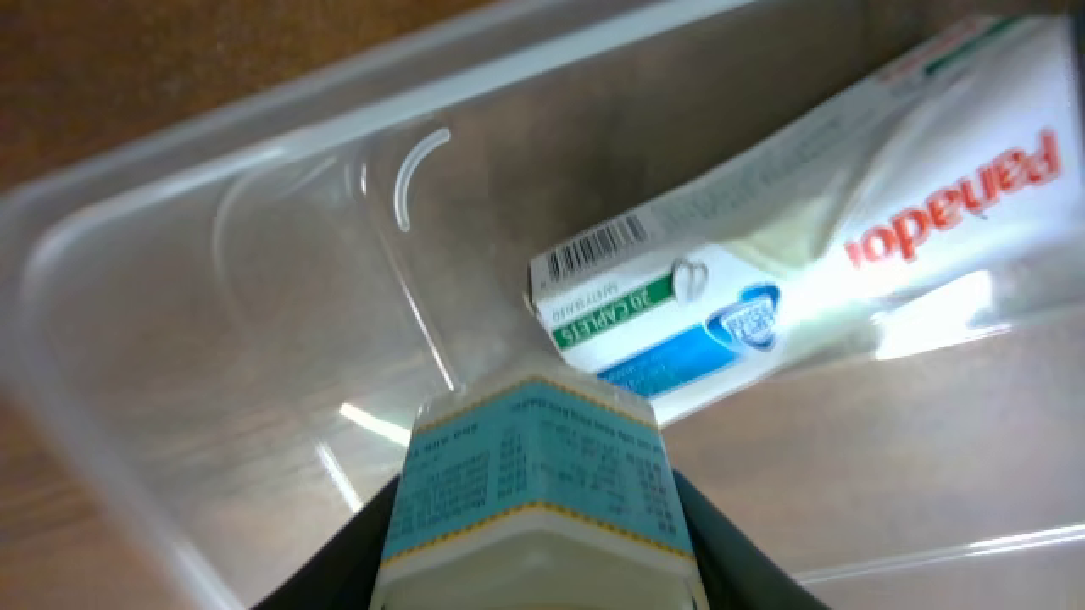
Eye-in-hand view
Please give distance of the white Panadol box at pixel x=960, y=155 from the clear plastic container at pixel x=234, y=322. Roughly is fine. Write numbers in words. twenty centimetres
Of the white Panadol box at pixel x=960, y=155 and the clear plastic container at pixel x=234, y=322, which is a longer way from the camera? the clear plastic container
